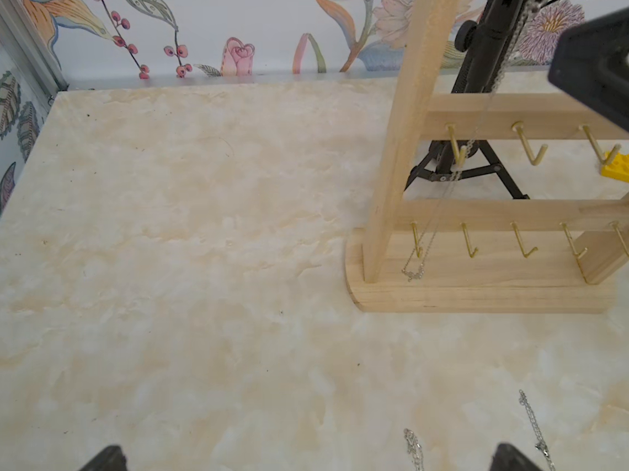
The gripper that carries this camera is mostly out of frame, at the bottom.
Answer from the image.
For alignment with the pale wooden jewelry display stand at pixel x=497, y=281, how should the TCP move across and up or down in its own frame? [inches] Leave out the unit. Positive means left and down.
[-6.9, 3.5]
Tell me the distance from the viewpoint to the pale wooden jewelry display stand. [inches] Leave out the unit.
13.7
